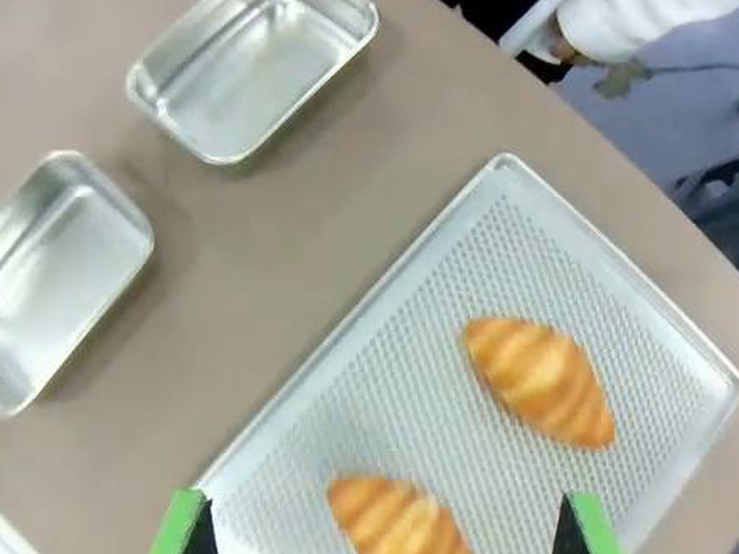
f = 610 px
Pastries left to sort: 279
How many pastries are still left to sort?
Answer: 279 pastries
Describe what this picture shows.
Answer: A top-down view of a brown tabletop holding two croissant-shaped pastries on a perforated metal tray, two empty rectangular metal pans, and the green-tipped fingers of a gripper at the bottom edge.
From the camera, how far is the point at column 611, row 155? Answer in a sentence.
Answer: The camera is separated from the point at column 611, row 155 by 20.2 inches.
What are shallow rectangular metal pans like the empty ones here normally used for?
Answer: They are normally used for holding or baking food.
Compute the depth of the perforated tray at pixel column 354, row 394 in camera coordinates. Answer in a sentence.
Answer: The distance between the lens and the perforated tray at pixel column 354, row 394 is 18.0 inches.
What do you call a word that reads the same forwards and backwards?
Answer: A palindrome
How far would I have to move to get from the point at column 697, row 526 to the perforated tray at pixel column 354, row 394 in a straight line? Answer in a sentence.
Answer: The actual distance between the point at column 697, row 526 and the perforated tray at pixel column 354, row 394 is close to 12.9 inches.
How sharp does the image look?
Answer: It looks a little soft and blurry.
